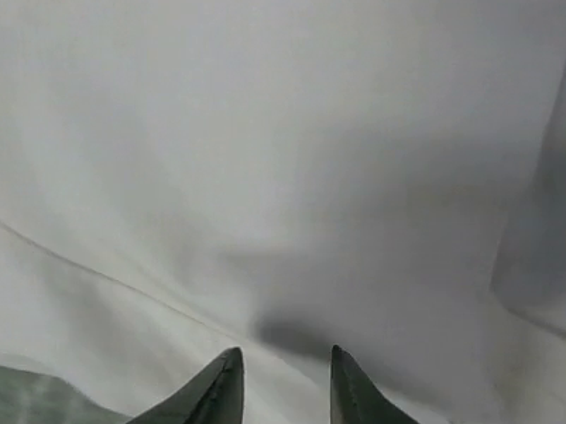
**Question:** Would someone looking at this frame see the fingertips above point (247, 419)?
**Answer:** yes

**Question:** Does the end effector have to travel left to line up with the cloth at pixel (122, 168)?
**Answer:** yes

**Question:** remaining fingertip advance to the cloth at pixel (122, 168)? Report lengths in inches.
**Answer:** 1.8 inches

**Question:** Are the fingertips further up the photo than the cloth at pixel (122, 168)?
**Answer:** no

